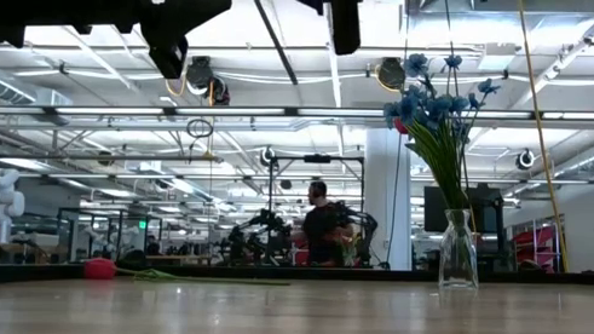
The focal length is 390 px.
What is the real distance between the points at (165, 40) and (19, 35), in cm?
13.6
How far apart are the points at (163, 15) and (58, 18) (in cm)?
9.3
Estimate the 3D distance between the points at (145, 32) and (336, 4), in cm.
18.8
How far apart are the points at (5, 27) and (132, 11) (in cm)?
11.1
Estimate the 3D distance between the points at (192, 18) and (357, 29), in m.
0.157
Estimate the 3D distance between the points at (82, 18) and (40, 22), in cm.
4.5
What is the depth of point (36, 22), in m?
0.374
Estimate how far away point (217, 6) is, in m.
0.373
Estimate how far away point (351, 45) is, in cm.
39.2
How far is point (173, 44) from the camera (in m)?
0.399
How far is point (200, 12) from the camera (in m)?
0.373
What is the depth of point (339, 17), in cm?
39.0
